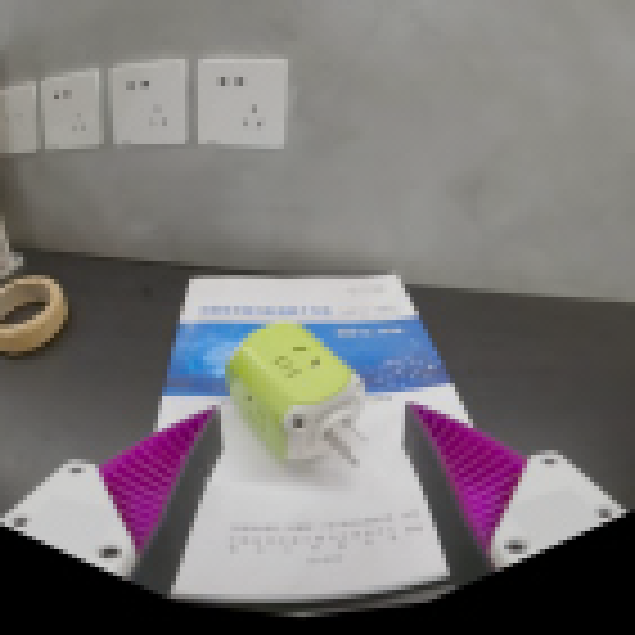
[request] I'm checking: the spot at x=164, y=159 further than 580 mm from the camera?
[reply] No
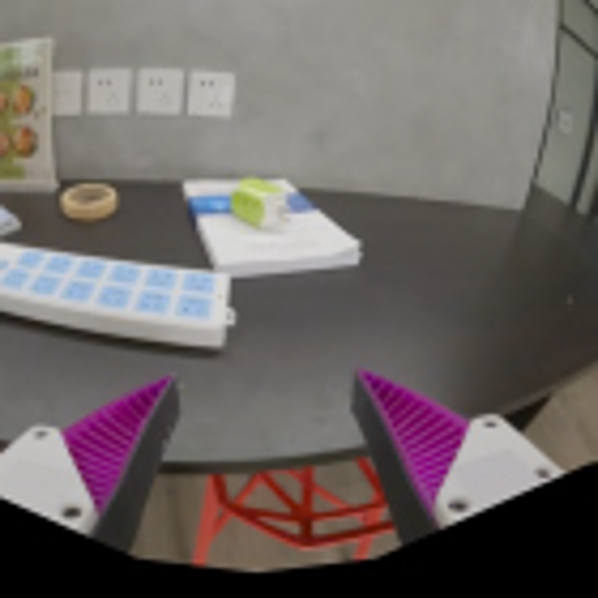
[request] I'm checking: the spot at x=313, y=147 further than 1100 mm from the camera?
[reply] No
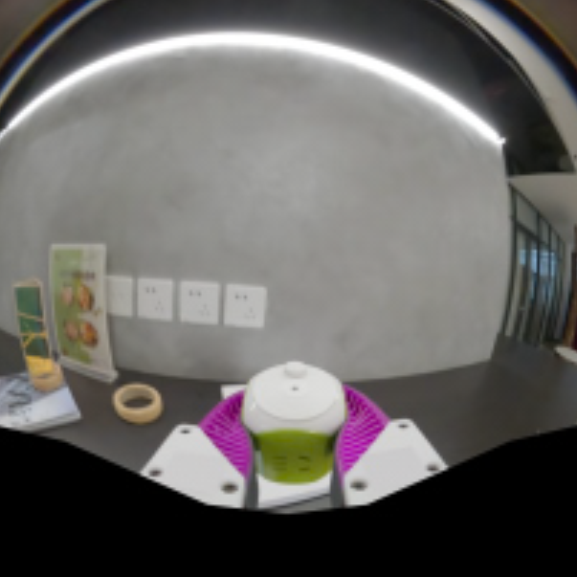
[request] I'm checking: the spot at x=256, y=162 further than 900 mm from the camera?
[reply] No
